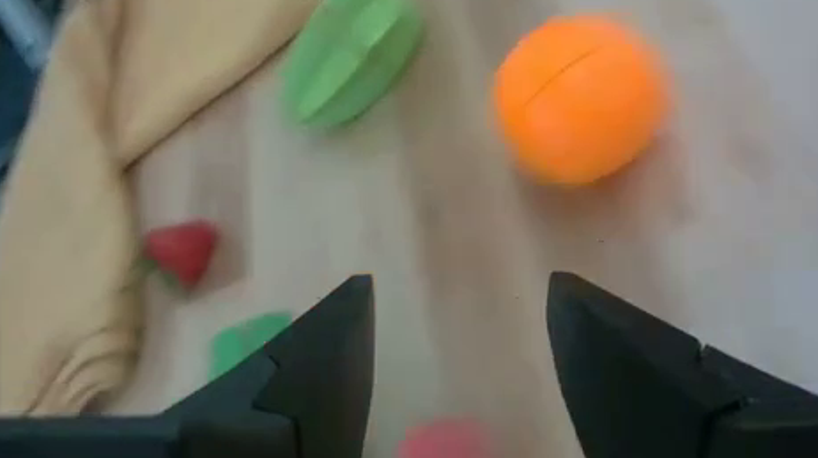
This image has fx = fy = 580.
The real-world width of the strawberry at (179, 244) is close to 3 cm.
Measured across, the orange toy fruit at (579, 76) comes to 5 cm.
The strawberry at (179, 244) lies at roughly 27 cm from the camera.
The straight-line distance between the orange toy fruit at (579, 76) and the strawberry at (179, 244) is 20 cm.
